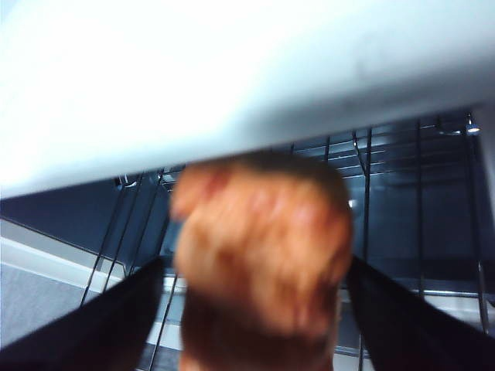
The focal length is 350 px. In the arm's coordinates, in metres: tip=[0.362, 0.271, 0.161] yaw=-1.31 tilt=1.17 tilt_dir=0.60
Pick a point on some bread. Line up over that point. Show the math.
Bread: at (259, 256)
Going straight down, the gripper lands at: (256, 268)
Offset right in the image ~ 0.017 m
Offset up in the image ~ -0.010 m (as if seen from straight overhead; perspective puts the point's pixel above the landing spot)
Image right, in the arm's axes = (cos(yaw), sin(yaw)) = (cos(-1.31), sin(-1.31)) = (0.258, -0.966)
Image up, in the arm's axes = (-sin(yaw), cos(yaw)) = (0.966, 0.258)
Move = offset right * image right + offset up * image up = 0.017 * (0.258, -0.966) + (-0.010) * (0.966, 0.258) = (-0.005, -0.019) m
Goal = tip + move = (0.362, 0.271) + (-0.005, -0.019) = (0.357, 0.252) m
Length of the move = sqrt((-0.005)**2 + (-0.019)**2) = 0.01965 m
Lined up before moving (within 0.02 m)? 0.01965 < 0.02, so yes
